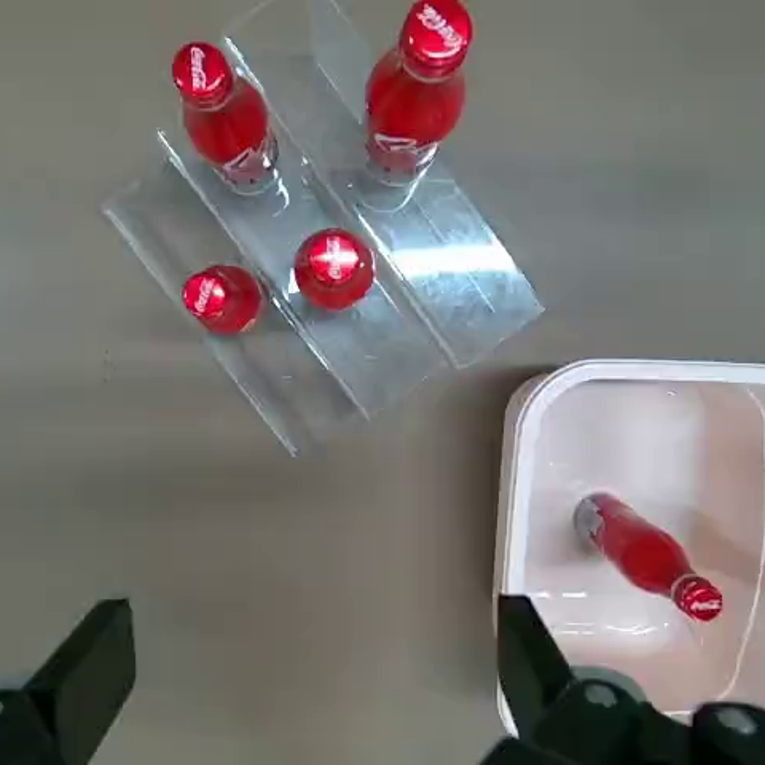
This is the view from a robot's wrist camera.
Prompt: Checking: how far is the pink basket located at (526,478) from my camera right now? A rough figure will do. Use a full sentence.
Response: The pink basket located at (526,478) is at a depth of 46 cm.

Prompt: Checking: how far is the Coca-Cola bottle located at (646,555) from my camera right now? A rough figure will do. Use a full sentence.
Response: The Coca-Cola bottle located at (646,555) is at a depth of 49 cm.

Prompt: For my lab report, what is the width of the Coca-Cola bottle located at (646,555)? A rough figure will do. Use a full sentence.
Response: Side to side, the width of the Coca-Cola bottle located at (646,555) is about 5 cm.

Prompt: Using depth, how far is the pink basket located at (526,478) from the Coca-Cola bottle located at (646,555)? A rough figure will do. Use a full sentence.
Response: The vector from the pink basket located at (526,478) to the Coca-Cola bottle located at (646,555) has a length of 13 cm.

